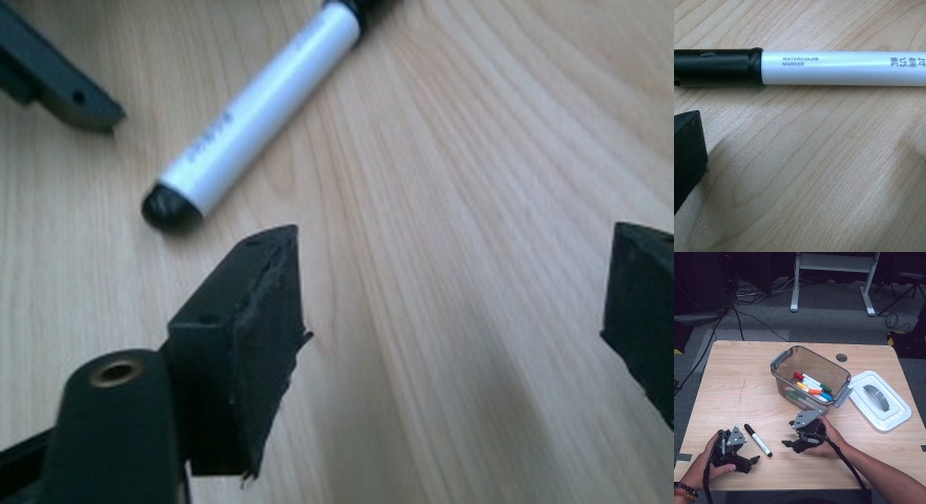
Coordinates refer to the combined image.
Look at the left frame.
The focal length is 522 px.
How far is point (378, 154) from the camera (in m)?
0.156
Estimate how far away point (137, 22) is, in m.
0.181
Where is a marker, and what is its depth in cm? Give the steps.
Pixel: (273, 84)
Opposite edges: (265, 68), (302, 102)
Size in the image = √((302 - 265)² + (102 - 68)²) = 50 px
True size ≈ 1.4 cm
Depth = focal length × true size / size in the image = 522 × 1.4 / 50 = 14.6 cm
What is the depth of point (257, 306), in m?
0.072
